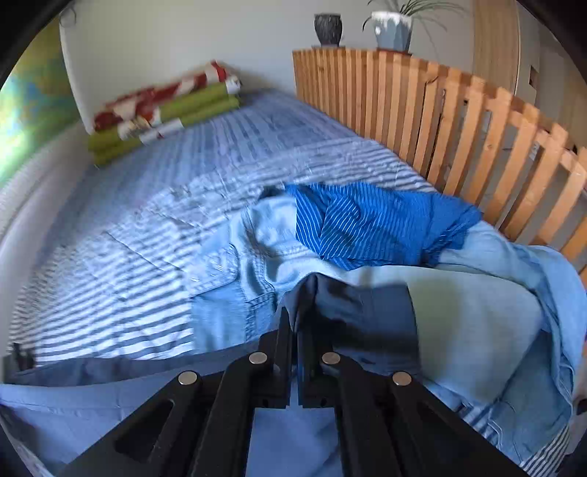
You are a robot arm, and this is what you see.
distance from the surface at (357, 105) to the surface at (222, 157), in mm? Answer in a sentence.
A straight line from the surface at (357, 105) to the surface at (222, 157) would be 419 mm long.
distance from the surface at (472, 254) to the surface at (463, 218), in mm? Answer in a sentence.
A straight line from the surface at (472, 254) to the surface at (463, 218) would be 46 mm long.
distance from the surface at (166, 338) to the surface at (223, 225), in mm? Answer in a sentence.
A straight line from the surface at (166, 338) to the surface at (223, 225) would be 170 mm long.
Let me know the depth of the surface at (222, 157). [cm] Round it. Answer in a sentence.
The surface at (222, 157) has a depth from the camera of 56 cm.
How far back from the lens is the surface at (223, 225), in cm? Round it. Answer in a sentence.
The surface at (223, 225) lies at roughly 29 cm from the camera.
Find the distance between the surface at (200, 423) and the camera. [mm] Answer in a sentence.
From the lens, the surface at (200, 423) is about 53 mm away.
